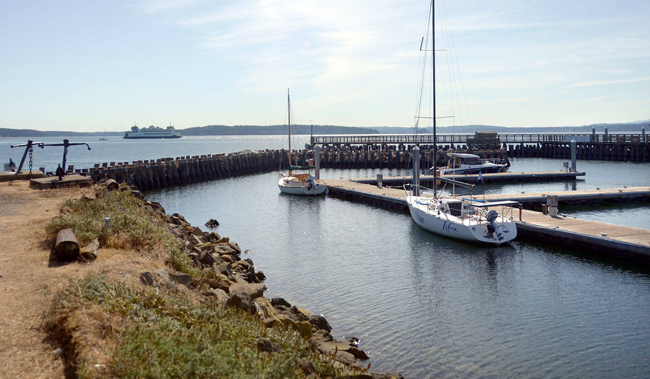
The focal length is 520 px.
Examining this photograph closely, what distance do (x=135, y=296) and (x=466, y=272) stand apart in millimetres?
13298

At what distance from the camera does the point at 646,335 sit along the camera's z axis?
12953 millimetres

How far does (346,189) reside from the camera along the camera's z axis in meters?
38.1

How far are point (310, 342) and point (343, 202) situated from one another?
2559 cm

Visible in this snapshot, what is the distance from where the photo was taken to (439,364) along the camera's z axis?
11367 mm

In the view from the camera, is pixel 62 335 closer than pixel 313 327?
Yes

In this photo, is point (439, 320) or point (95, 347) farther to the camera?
point (439, 320)

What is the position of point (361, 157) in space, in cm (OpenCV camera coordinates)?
(488, -437, 6931)

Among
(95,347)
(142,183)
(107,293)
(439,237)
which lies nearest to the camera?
(95,347)

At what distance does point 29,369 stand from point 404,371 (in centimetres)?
721

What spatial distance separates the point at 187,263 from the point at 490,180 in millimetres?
39647

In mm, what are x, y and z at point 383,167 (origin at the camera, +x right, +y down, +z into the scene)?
(7729, -2970, 68562)

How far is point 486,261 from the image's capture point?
2011 cm

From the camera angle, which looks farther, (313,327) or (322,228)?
(322,228)

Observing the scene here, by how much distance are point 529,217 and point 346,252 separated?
9273 mm

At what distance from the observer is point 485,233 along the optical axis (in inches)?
859

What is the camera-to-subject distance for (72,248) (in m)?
10.8

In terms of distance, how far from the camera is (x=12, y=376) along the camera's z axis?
254 inches

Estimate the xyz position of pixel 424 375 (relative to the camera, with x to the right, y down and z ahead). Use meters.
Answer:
(2.10, 3.92, 10.85)

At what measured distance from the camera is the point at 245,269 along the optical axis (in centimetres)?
1761

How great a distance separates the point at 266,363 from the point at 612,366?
27.2ft

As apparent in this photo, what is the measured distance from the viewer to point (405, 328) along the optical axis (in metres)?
13.5

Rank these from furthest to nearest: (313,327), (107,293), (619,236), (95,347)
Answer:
1. (619,236)
2. (313,327)
3. (107,293)
4. (95,347)
